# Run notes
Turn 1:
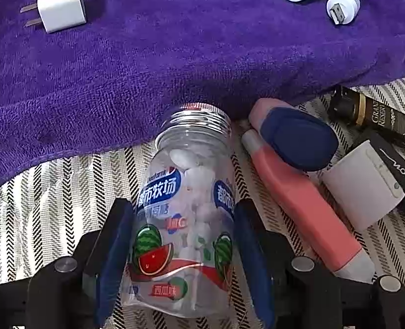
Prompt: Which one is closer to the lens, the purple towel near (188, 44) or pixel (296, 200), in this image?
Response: Pixel (296, 200)

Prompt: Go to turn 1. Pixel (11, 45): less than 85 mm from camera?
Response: Nope

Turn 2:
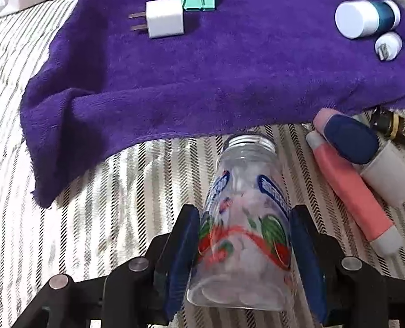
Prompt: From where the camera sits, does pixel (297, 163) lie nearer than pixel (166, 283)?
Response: Nope

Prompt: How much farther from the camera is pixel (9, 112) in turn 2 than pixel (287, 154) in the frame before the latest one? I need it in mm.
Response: 66 mm

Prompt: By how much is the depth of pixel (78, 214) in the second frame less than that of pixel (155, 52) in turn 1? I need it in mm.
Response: 23 mm

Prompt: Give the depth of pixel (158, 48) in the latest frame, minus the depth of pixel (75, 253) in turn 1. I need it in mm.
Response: 115 mm

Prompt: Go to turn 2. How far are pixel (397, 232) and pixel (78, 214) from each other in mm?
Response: 177 mm

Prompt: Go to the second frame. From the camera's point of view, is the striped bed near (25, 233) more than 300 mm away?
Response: Nope

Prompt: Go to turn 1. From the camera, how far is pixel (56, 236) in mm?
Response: 119 mm

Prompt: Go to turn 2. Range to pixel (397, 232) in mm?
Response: 119 mm

